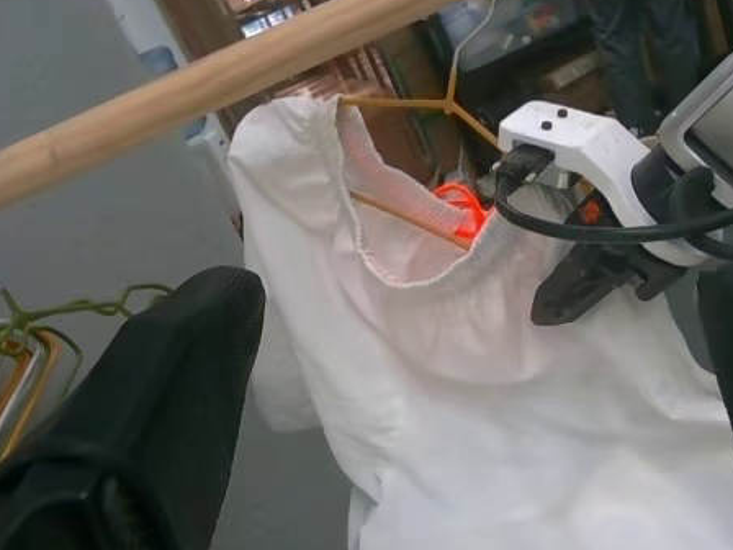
which nearer point 211,290 vs point 557,419: Point 211,290.
depth to the wooden rail located at 234,72: 34.6 centimetres.
d(point 586,329, the wooden rail located at 234,72): 24.1 centimetres.
depth reading for point 246,72: 34.6 centimetres.
depth at point 586,329: 36.3 centimetres.
camera-to-point 298,156 distance: 36.2 centimetres.
point 437,284–point 355,261 distance: 5.1 centimetres.
